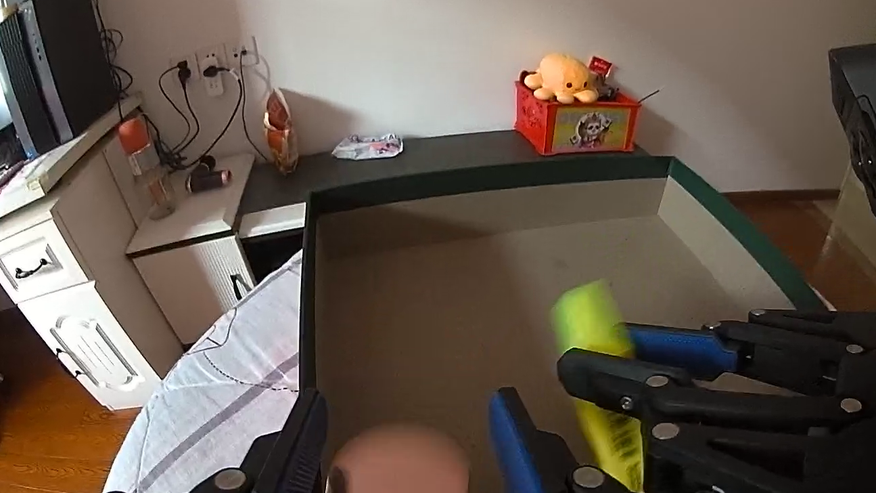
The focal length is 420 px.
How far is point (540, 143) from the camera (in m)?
1.068
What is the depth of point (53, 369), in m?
1.108
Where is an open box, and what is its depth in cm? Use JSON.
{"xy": [306, 286], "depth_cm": 19.5}
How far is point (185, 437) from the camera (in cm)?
19.0
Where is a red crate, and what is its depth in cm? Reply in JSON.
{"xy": [577, 120], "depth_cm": 99.7}
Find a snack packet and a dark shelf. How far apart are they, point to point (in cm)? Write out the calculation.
Snack packet: pixel (367, 147), depth ≈ 110.9 cm
Dark shelf: pixel (455, 150), depth ≈ 110.3 cm
Offset across the image ≈ 24.4 cm
Depth offset = 110.9 − 110.3 = 0.6 cm
Distance = √(offset across the image² + depth offset²) = √(24.4² + 0.6²) = 24.4 cm
